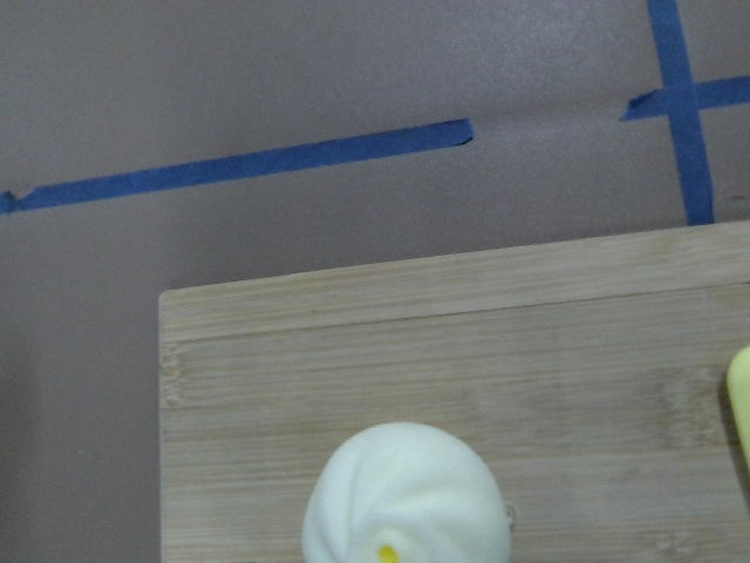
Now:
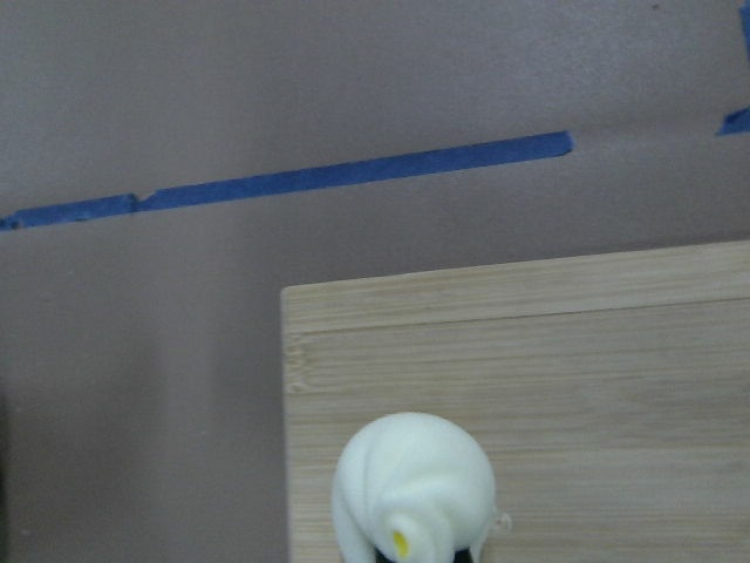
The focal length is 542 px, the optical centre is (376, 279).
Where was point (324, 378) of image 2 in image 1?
[201, 389]
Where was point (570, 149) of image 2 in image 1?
[470, 138]
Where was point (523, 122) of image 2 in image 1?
[422, 109]
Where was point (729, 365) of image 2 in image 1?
[626, 367]
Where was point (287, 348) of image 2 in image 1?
[163, 359]
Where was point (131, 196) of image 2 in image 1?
[8, 194]
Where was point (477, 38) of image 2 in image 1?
[375, 20]
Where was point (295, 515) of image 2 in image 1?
[170, 541]
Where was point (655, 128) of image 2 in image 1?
[558, 114]
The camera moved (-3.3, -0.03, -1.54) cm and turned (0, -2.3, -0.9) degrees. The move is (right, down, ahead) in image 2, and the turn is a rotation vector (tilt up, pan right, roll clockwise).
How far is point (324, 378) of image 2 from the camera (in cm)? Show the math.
Match in image 1: (201, 389)
Lens distortion: small
Corrected for the turn = (201, 389) rotated by (0, 2.3, 0.9) degrees = (223, 385)
Shift in x = 223 - 324 = -101 px
Pixels from centre = 223 - 376 = -153 px
Depth = (focal length · move right - pixels from centre · move ahead) / shift = (542 · (-3.3) - (-153) · (-1.54)) / (-101) = (-1788.6 - 235.62) / (-101) = -2024.22 / (-101) = 20.0 cm
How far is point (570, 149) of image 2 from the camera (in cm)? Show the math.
Match in image 1: (470, 138)
Lens distortion: small
Corrected for the turn = (470, 138) rotated by (0, 2.3, 0.9) degrees = (495, 139)
Shift in x = 495 - 570 = -75 px
Pixels from centre = 495 - 376 = 119 px
Depth = (focal length · move right - pixels from centre · move ahead) / shift = (542 · (-3.3) - 119 · (-1.54)) / (-75) = (-1788.6 - (-183.26)) / (-75) = -1605.34 / (-75) = 21.4 cm
